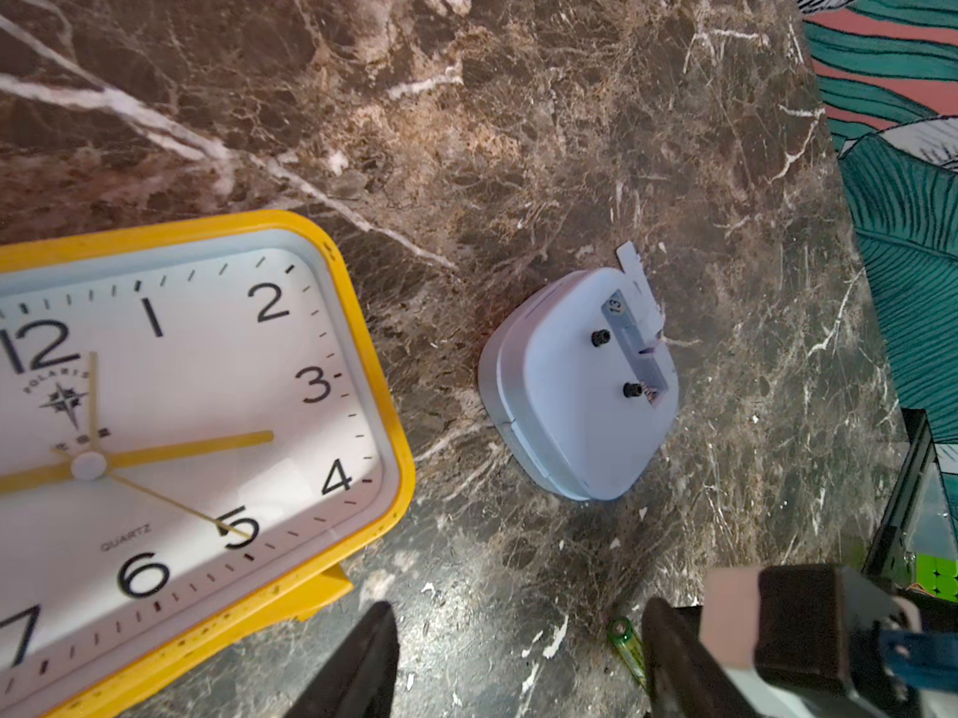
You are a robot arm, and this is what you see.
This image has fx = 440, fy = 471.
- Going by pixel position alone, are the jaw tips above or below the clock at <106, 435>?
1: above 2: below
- 2
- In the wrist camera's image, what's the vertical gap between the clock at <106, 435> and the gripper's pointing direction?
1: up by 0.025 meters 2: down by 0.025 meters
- 1
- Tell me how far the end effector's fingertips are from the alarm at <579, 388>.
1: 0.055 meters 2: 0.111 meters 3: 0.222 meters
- 2
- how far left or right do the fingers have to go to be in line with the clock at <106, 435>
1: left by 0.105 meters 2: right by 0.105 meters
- 1
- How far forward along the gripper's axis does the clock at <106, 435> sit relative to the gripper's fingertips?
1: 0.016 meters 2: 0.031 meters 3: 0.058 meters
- 2
